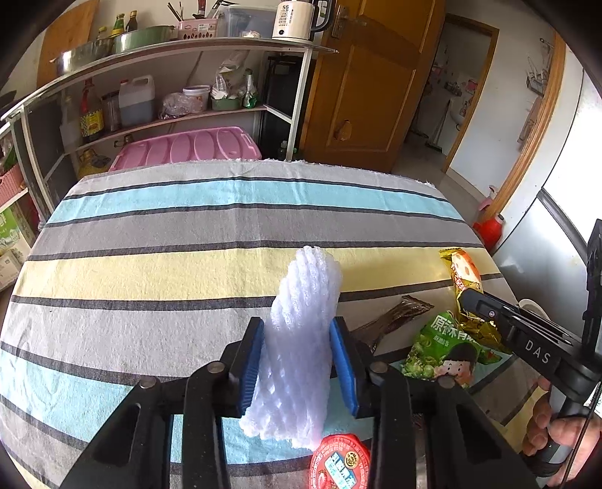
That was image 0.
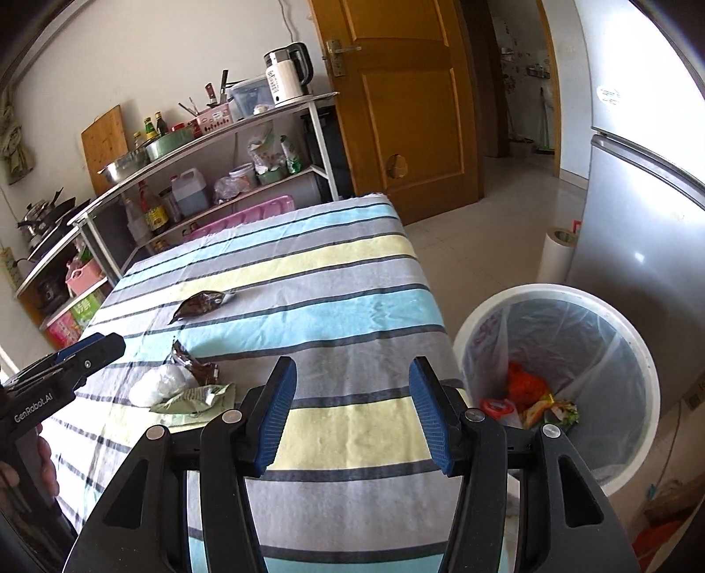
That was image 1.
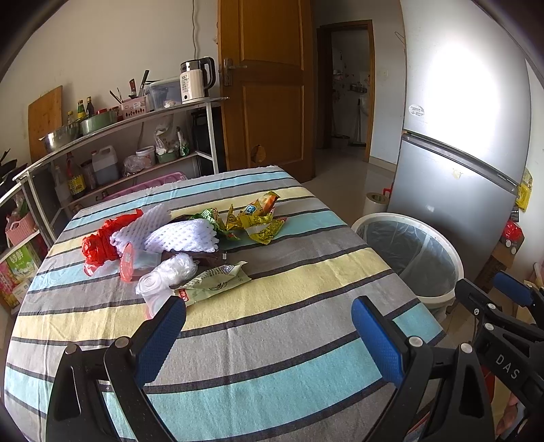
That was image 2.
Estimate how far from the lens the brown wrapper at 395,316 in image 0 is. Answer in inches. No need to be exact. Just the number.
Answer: 5
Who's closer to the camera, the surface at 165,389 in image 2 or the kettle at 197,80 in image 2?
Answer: surface at 165,389 in image 2
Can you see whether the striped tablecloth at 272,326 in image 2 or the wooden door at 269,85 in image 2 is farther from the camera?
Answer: wooden door
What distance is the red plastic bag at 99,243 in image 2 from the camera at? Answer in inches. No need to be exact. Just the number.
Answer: 8
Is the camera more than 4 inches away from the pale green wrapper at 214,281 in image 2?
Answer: Yes.
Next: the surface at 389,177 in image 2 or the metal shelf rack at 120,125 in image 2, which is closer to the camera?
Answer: metal shelf rack at 120,125 in image 2
